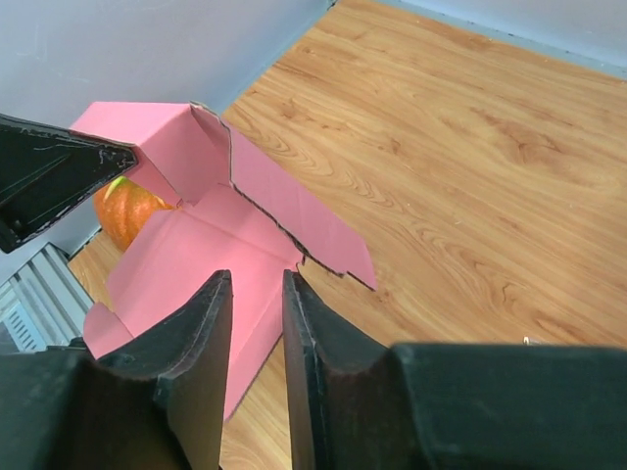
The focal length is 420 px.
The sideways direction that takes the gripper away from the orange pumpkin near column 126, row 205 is right.
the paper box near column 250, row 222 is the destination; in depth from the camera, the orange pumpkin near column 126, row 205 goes closer
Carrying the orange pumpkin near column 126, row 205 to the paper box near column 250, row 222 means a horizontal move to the right in the frame.
